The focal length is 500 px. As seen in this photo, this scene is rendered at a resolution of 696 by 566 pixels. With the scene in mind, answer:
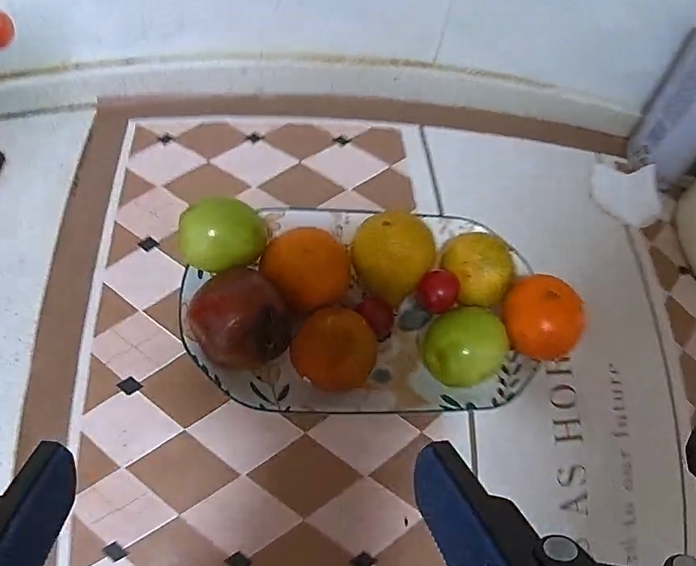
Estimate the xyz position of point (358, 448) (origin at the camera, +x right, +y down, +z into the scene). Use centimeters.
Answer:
(1.0, 11.5, 33.4)

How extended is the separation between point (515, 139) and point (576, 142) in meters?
0.092

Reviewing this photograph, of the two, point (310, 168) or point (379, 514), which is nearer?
point (379, 514)

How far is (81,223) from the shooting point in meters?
0.381

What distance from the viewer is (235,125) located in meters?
0.457

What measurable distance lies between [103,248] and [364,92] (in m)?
0.302

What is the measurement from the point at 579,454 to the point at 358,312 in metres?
0.220

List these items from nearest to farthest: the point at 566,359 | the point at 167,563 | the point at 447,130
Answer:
the point at 167,563 < the point at 566,359 < the point at 447,130

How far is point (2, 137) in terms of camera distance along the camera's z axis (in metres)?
0.417

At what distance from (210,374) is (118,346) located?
0.281 ft

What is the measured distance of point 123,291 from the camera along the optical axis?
14.13 inches

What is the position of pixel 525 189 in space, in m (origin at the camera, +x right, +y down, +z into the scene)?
(0.184, -0.095, 0.478)

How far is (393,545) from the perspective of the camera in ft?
1.004

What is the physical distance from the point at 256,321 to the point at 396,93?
319mm

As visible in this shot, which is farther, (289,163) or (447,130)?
(447,130)

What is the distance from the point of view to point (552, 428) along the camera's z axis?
1.195 ft

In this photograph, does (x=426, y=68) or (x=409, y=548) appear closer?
(x=409, y=548)

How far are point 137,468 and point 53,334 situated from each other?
127mm

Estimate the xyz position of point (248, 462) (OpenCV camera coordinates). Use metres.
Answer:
(-0.064, 0.122, 0.317)

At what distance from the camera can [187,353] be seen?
12.48 inches

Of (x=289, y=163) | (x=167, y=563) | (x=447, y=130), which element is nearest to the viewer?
(x=167, y=563)

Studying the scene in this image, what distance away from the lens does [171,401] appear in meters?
0.326

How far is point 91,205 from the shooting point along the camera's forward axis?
39.1 centimetres
